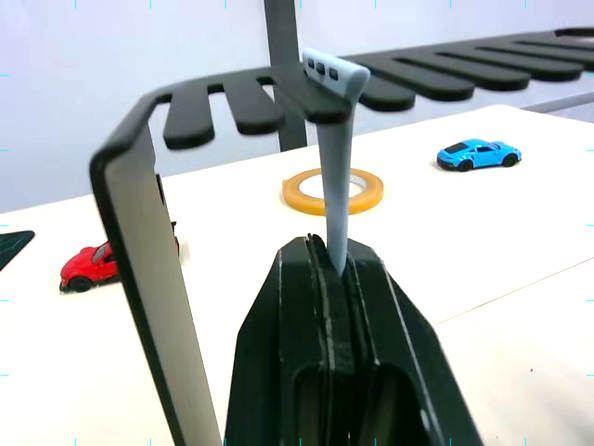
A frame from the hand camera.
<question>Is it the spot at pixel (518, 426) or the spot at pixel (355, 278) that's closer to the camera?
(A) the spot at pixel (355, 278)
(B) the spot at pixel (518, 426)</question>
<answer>(A)</answer>
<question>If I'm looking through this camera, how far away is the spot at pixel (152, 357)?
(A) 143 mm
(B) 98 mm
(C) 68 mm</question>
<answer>(C)</answer>
